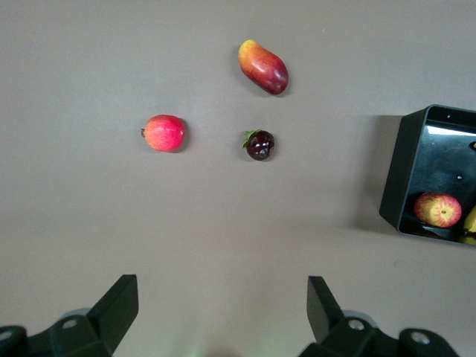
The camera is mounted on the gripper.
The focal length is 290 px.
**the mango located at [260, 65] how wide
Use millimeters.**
64

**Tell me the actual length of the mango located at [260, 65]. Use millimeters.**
114

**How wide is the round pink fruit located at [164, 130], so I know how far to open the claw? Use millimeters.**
84

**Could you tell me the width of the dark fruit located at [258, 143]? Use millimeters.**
64

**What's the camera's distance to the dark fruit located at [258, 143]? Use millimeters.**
571

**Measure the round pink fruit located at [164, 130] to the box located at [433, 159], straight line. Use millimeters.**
568

